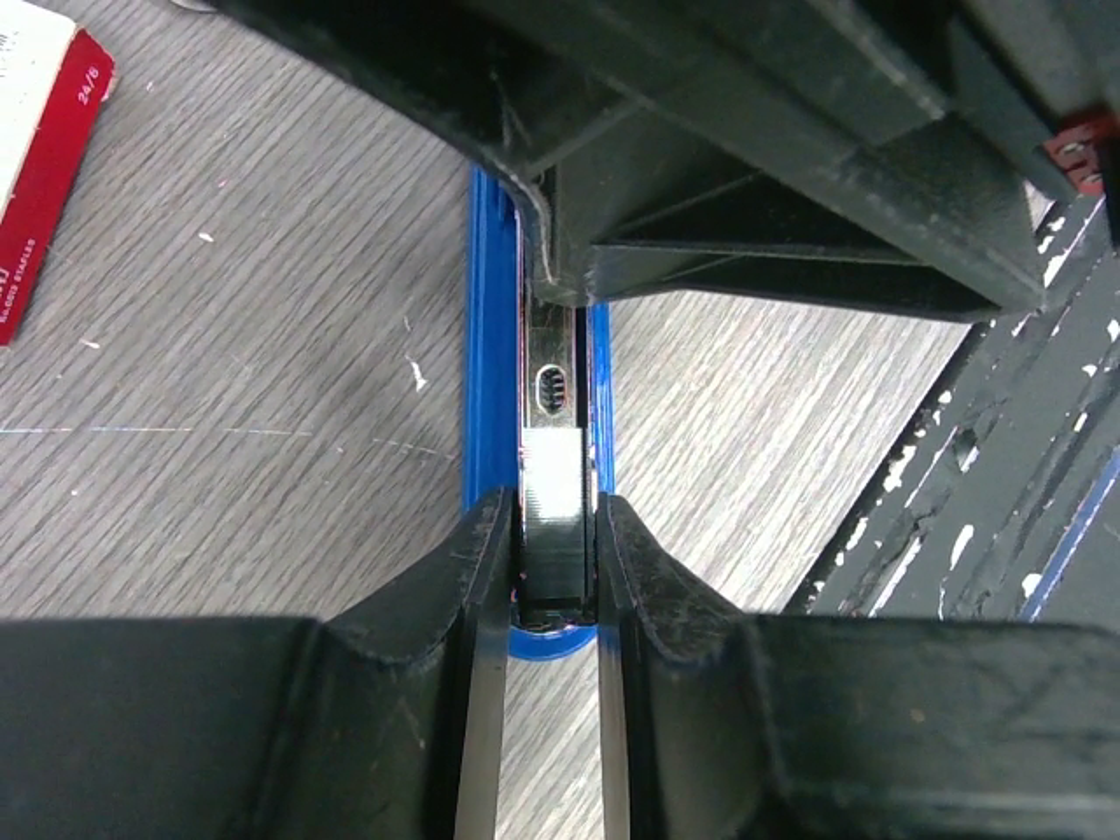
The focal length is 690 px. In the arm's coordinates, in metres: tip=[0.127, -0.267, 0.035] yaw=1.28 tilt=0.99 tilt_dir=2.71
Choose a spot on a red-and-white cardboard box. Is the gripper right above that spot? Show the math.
Red-and-white cardboard box: pixel (56, 74)
Where the gripper would land: (550, 500)
Error right in the picture ≈ -0.102 m
Error up in the picture ≈ 0.084 m
Picture right, in the arm's axes = (cos(yaw), sin(yaw)) = (cos(1.28), sin(1.28)) = (0.287, 0.958)
Picture up, in the arm's axes = (-sin(yaw), cos(yaw)) = (-0.958, 0.287)
Move = error right * picture right + error up * picture up = -0.102 * (0.287, 0.958) + 0.084 * (-0.958, 0.287) = (-0.110, -0.074) m
Target = tip + move = (0.127, -0.267) + (-0.110, -0.074) = (0.017, -0.341) m
Distance to move = sqrt((-0.110)^2 + (-0.074)^2) = 0.133 m
Lined up (within 0.02 m)? 0.133 >= 0.02, so no
